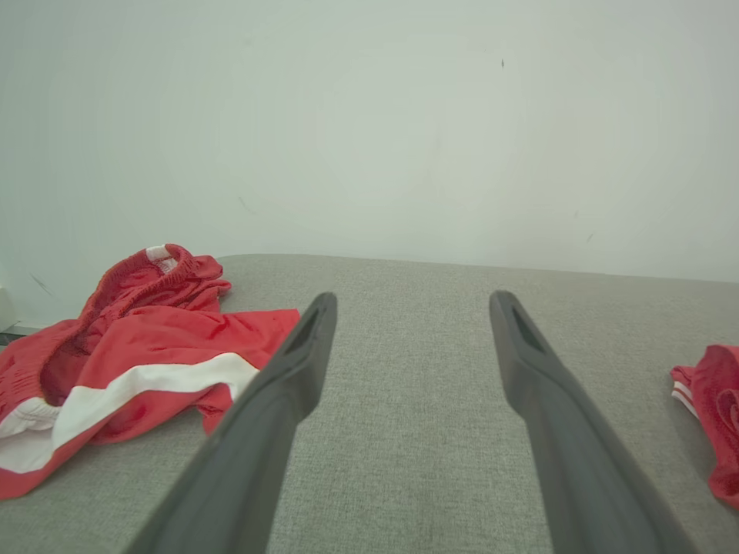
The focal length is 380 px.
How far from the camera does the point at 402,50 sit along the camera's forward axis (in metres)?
0.538

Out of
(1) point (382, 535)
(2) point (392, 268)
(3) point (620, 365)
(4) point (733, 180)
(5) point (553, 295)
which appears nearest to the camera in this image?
(1) point (382, 535)

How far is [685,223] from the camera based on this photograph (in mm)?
553

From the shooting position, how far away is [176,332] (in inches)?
11.65

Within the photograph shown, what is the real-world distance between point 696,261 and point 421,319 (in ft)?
1.862

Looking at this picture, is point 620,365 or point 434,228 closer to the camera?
point 620,365

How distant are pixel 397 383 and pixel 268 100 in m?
0.513

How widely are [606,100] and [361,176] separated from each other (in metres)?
0.387

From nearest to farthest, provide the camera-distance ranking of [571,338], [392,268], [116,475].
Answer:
[116,475] → [571,338] → [392,268]

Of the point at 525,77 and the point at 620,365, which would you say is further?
the point at 525,77

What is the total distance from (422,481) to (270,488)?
6.44 inches

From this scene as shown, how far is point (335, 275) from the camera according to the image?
446 mm

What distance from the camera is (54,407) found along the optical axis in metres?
0.231

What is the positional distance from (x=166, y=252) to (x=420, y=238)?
0.393 m

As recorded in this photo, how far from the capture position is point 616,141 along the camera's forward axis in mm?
529

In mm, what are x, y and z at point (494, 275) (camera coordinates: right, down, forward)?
(153, -2, 439)

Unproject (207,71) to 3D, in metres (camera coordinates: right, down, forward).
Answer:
(-0.246, -0.314, 0.598)

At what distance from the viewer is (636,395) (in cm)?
24.3

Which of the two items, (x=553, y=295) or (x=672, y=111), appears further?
(x=672, y=111)

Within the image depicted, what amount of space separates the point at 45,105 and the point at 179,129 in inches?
9.64

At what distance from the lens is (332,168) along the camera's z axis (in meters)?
0.621

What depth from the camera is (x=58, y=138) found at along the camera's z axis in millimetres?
683

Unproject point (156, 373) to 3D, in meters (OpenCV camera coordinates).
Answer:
(-0.130, 0.059, 0.235)
